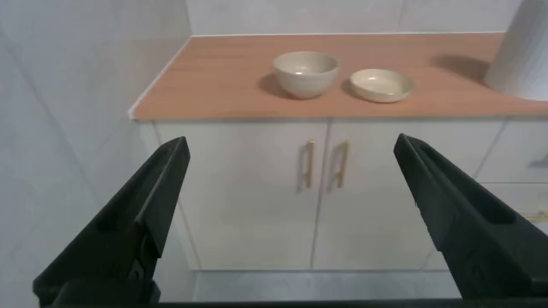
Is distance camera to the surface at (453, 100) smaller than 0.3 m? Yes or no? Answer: no
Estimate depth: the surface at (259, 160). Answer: 0.595 m
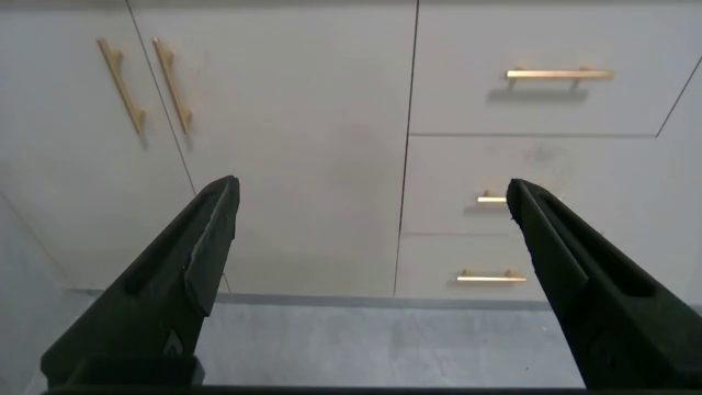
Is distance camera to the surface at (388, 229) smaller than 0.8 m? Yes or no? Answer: yes
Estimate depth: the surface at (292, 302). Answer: 0.828 m
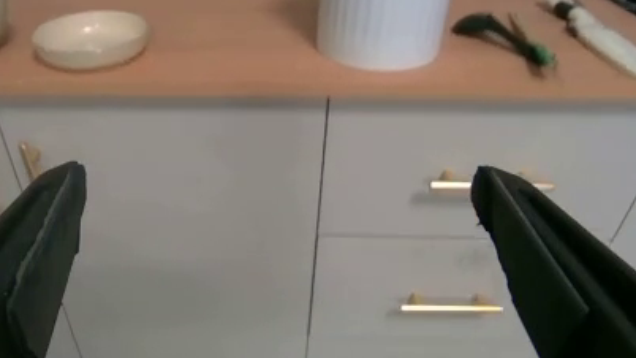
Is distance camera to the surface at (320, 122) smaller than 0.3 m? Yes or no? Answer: no
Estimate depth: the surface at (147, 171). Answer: 0.560 m
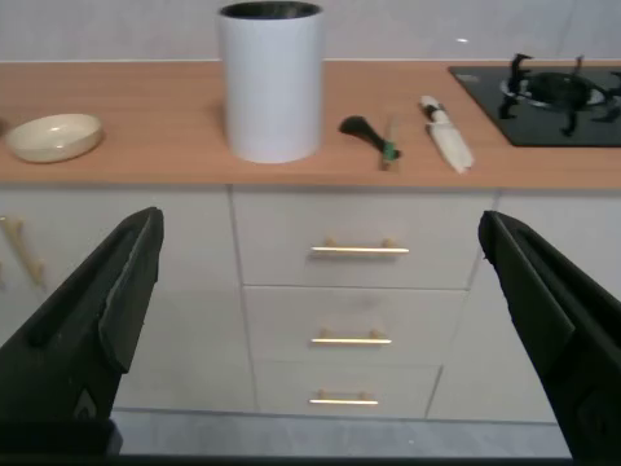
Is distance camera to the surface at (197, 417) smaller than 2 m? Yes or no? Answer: yes
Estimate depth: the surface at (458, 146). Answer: 0.565 m
